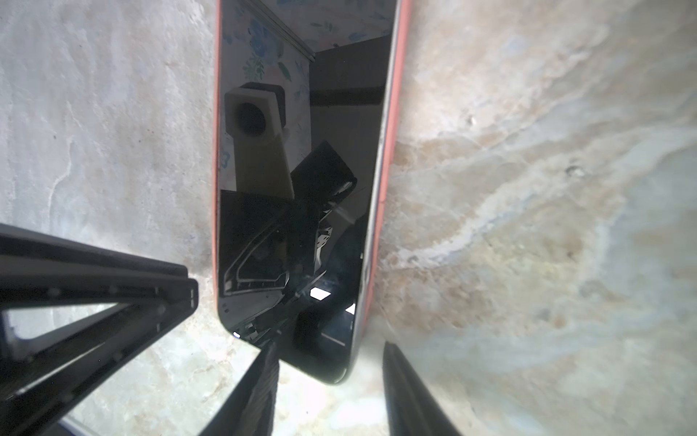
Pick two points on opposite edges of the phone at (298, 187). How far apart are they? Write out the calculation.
Actual size ≈ 7.1 cm
Edge pixels: (213, 183), (385, 192)
Apparent size = √((385 - 213)² + (192 - 183)²) = 172 px
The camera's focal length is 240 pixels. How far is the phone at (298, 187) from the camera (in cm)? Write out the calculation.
Distance from the camera = focal length × actual size / apparent size = 240 × 7.1 / 172 = 9.9 cm
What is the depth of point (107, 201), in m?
0.153
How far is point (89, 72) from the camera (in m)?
0.140
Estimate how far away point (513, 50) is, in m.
0.075
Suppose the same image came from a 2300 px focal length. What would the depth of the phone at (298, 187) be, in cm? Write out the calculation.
Distance from the camera = focal length × actual size / apparent size = 2300 × 7.1 / 172 = 94.9 cm
